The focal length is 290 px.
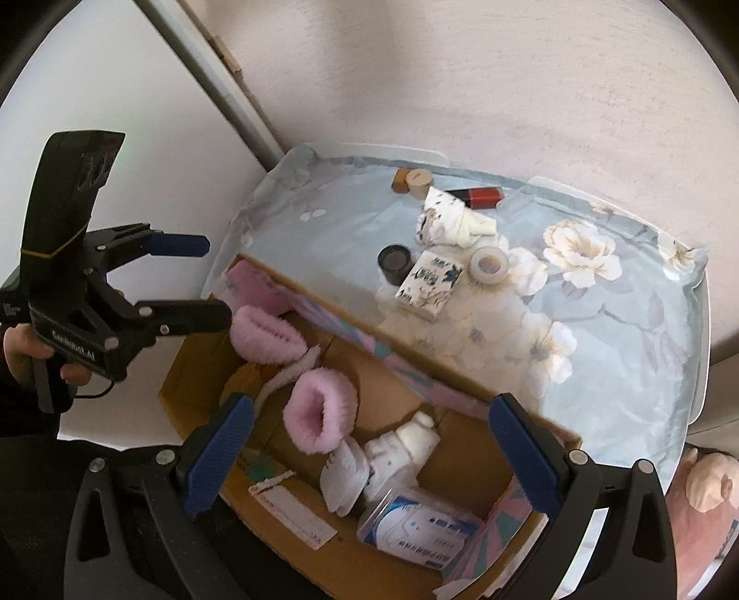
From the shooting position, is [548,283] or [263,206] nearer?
[548,283]

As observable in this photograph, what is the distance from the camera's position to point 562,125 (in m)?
0.18

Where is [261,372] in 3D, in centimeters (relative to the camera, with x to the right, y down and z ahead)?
(-11.8, 6.7, 29.3)

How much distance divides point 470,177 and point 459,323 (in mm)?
195

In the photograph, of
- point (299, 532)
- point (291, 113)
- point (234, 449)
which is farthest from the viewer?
point (291, 113)

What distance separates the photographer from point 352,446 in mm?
212

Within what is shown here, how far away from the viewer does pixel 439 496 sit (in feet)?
0.63

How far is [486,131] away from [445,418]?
12.41 inches

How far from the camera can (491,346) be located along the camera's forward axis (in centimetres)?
23.8

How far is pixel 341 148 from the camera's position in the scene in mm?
406

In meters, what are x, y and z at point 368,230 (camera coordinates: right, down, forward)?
(0.000, -0.099, 0.333)

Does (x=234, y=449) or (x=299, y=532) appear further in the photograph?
(x=299, y=532)

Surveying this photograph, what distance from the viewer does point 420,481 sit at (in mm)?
208

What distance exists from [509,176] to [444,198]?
0.10 m

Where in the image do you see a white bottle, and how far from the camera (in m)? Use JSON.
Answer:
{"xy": [407, 450], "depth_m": 0.204}

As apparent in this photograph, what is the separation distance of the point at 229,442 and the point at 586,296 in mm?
303

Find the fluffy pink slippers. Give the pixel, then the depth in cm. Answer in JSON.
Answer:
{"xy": [319, 417], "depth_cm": 23.9}

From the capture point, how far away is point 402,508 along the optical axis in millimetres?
174

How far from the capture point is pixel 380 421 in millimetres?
243
